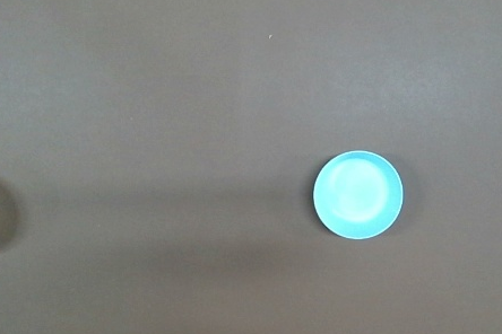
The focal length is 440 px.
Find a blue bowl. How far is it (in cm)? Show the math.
Location: (358, 186)
Edge pixels: (313, 195), (403, 195)
Apparent size = 403 - 313 = 90 px
Physical size ≈ 12.3 cm
Distance from the camera = focal length · physical size / apparent size = 440 · 12.3 / 90 = 60.1 cm
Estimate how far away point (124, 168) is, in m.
0.635
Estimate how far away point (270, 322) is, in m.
0.660
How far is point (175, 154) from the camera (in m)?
0.630
